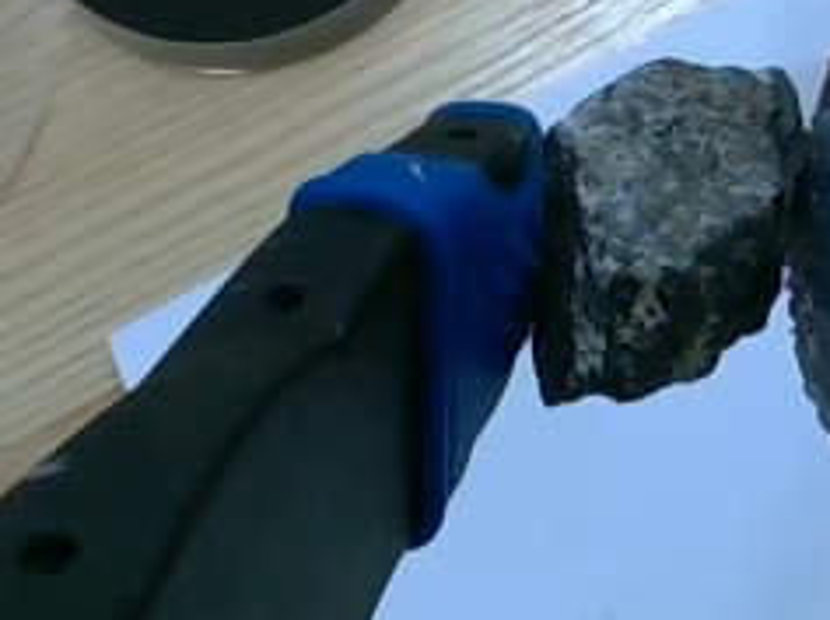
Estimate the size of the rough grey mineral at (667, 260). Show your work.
Physical size ~ 3.2 cm
Opposite edges: (659, 387), (681, 65)
Apparent size = sqrt((681 - 659)**2 + (387 - 65)**2) = 323 px
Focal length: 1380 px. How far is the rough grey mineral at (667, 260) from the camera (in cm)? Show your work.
Distance from the camera = focal length * physical size / apparent size = 1380 * 3.2 / 323 = 13.7 cm
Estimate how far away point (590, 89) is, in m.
0.263
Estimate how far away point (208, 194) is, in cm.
26.0
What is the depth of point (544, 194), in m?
0.135
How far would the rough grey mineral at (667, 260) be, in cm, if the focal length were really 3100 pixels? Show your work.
Distance from the camera = focal length * physical size / apparent size = 3100 * 3.2 / 323 = 30.7 cm
